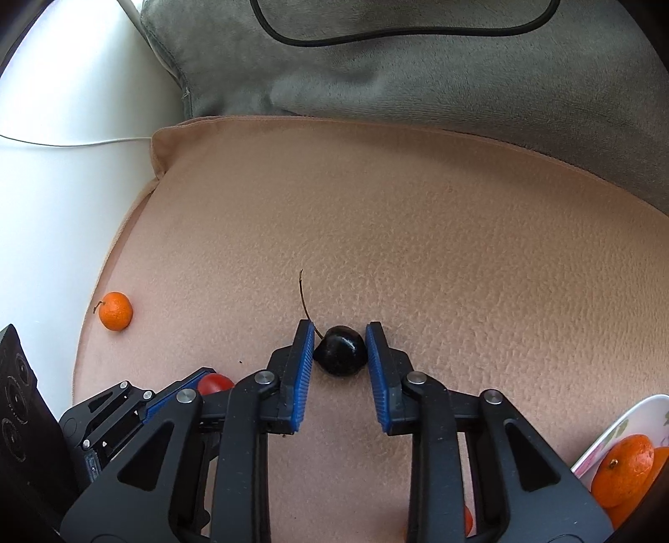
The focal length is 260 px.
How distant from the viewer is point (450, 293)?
121 millimetres

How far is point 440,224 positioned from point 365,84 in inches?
4.09

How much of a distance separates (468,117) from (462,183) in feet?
0.138

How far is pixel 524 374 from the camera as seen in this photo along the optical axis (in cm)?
9.4

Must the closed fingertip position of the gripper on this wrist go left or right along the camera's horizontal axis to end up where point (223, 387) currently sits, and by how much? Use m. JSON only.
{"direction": "left", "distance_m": 0.063}

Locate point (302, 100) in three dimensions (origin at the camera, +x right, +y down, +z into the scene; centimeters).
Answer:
(-2.7, -13.1, 17.6)

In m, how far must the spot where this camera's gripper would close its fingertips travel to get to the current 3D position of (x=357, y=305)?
0.018

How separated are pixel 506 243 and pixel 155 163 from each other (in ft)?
1.139

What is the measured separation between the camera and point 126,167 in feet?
0.673

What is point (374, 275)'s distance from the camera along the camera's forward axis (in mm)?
136

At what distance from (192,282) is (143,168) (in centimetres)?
18.5

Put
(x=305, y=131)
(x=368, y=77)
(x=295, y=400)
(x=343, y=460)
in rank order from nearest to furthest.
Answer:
(x=295, y=400) → (x=343, y=460) → (x=368, y=77) → (x=305, y=131)

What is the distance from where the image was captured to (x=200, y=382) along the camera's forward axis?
12.3cm

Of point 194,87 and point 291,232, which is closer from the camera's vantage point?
point 291,232

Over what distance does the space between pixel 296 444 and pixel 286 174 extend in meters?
0.177

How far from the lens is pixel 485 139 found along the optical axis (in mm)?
134

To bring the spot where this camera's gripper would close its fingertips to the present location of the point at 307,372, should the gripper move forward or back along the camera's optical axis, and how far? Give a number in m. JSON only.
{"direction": "back", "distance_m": 0.035}

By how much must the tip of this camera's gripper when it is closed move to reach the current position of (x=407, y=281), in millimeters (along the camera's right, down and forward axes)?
(35, -28, 0)

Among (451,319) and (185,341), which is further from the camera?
(185,341)

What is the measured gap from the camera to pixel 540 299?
10.4 cm

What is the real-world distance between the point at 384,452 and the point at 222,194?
214mm

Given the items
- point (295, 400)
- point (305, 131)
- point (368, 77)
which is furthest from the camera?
point (305, 131)

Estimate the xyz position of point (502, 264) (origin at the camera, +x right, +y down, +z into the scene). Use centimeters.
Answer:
(8.9, 0.0, 11.7)

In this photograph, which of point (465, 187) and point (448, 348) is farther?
point (465, 187)

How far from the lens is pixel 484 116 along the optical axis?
11.2 centimetres

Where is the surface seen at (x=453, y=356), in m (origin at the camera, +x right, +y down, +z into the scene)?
(0.056, 0.044, 0.109)

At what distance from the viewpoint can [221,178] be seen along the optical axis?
0.204 metres
